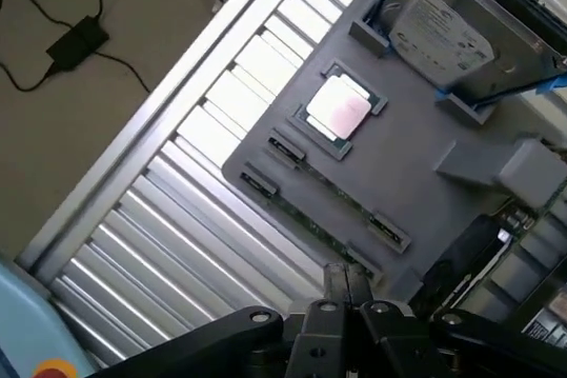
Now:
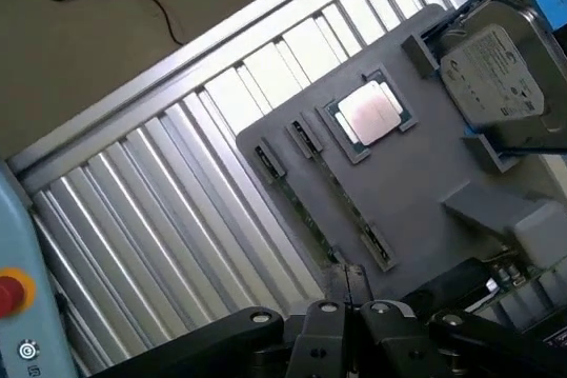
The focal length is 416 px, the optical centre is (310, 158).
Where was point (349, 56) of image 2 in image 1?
[304, 59]
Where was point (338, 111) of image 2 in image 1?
[308, 115]
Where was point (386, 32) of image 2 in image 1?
[331, 25]
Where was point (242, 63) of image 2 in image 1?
[205, 99]
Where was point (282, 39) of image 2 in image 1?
[236, 64]
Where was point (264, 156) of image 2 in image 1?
[251, 180]
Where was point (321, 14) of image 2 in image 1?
[265, 28]
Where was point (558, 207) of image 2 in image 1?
[534, 144]
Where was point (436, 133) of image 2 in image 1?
[409, 106]
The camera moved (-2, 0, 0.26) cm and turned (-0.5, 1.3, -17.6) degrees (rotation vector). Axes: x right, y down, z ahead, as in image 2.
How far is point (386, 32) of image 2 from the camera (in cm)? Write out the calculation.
In image 1: (331, 25)
Lens distortion: small
Without the rotation = (331, 25) rotated by (0.5, -1.3, 17.6) degrees = (362, 32)
Disparity in x = 362 − 386 = -24 px
Pixels from centre = 362 − 310 = 52 px
Depth = (focal length × move right − pixels from centre × move ahead) ÷ disparity = (416 × (-2) − 52 × 0.26) ÷ (-24) = (-832 − 13.52) ÷ (-24) = -845.52 ÷ (-24) = 35.2 cm
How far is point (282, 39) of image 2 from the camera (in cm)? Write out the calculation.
In image 1: (236, 64)
Lens distortion: small
Without the rotation = (236, 64) rotated by (0.5, -1.3, 17.6) degrees = (259, 40)
Disparity in x = 259 − 282 = -23 px
Pixels from centre = 259 − 310 = -51 px
Depth = (focal length × move right − pixels from centre × move ahead) ÷ disparity = (416 × (-2) − (-51) × 0.26) ÷ (-23) = (-832 − (-13.26)) ÷ (-23) = -818.74 ÷ (-23) = 35.6 cm
